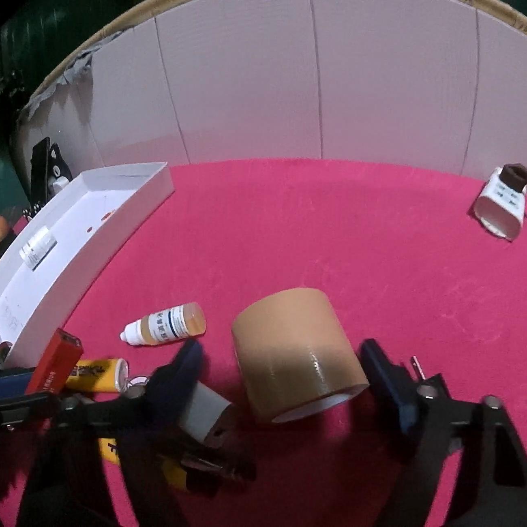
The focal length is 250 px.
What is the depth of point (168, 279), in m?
0.185
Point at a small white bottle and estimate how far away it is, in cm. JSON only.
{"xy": [183, 321], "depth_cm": 13.8}
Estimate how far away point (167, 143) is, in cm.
31.1
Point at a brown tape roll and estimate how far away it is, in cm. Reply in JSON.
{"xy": [298, 361], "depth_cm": 8.6}
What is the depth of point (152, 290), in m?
0.180
